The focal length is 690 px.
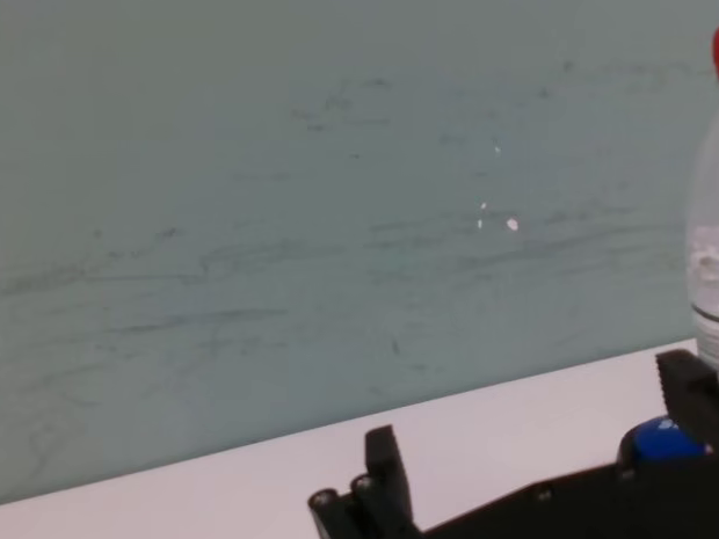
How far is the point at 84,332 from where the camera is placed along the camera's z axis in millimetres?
480

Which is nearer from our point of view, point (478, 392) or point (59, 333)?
point (59, 333)

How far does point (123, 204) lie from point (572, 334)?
1.164 feet

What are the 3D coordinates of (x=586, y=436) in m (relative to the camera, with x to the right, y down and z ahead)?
(0.146, 0.108, 0.448)

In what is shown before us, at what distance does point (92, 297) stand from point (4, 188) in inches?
3.44

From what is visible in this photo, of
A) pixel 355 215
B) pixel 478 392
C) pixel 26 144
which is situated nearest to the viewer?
pixel 26 144

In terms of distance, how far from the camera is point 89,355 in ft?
1.585

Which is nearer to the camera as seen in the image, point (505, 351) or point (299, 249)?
point (299, 249)

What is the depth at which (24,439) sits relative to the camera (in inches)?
19.05

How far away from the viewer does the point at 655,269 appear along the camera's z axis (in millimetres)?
568

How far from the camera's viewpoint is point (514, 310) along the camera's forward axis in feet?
1.794

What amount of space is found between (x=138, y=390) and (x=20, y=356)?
3.11 inches

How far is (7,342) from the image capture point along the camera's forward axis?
0.470 m

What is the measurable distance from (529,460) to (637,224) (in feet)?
0.764

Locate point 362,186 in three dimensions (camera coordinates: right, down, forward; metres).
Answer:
(0.002, -0.060, 0.504)

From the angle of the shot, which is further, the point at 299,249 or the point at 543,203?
the point at 543,203

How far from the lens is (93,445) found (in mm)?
495

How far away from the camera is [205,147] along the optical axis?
1.563 feet

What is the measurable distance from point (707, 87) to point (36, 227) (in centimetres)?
50.5

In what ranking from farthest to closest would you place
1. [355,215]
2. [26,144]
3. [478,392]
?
1. [478,392]
2. [355,215]
3. [26,144]

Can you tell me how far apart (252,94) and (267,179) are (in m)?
0.057

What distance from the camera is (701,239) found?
0.833ft

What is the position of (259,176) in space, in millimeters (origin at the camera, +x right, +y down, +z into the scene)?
(-70, -64, 487)
